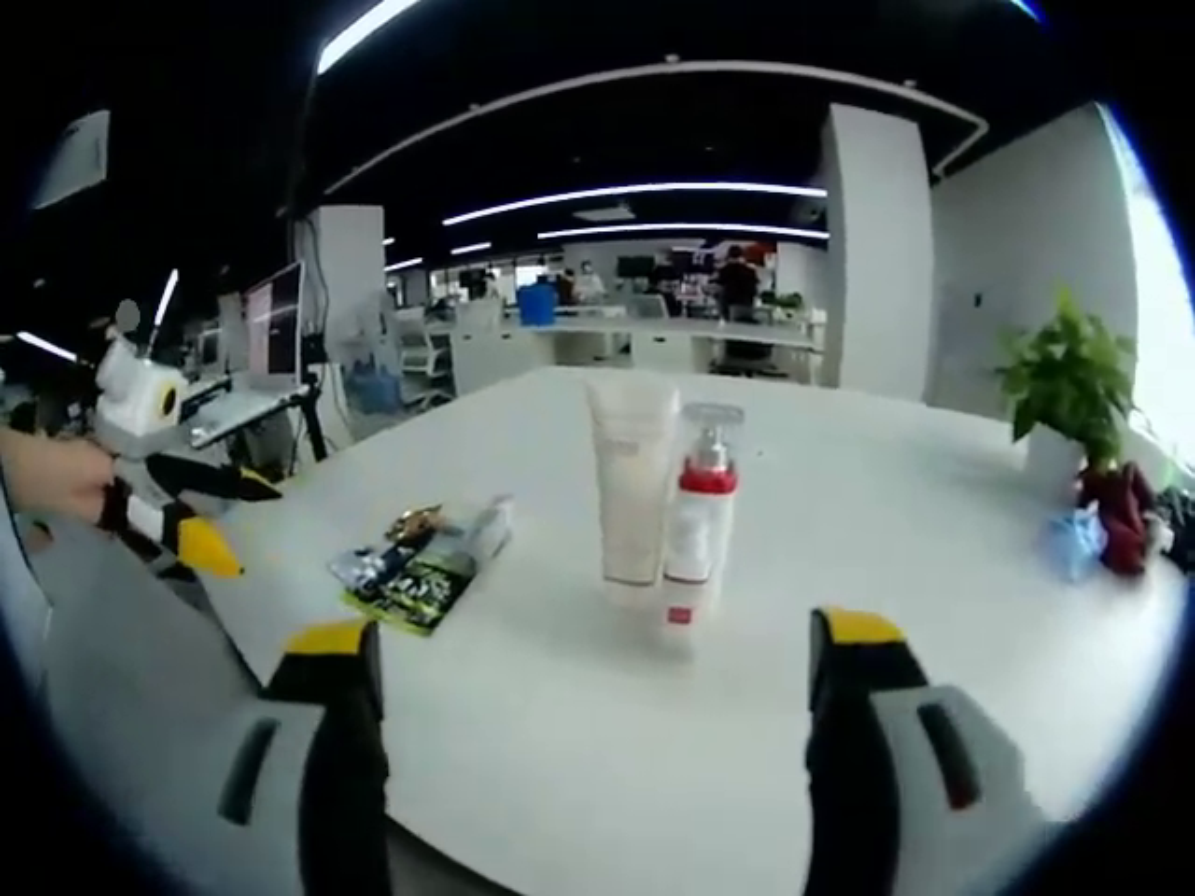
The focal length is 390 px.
Question: Can you tell me if the tube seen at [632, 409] is narrow enough for a gripper that opens to 39 millimetres? Answer in JSON.
Answer: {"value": false}

Question: How do I get the red-capped spray bottle seen at [702, 504] to the location of the tube seen at [632, 409]? Answer in camera directions: left/right, up/down, forward/back. (Unit: mm) Roughly is fine. Use signs: + is left and up and forward. Answer in JSON.
Answer: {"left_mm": 44, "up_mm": 59, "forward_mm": 5}

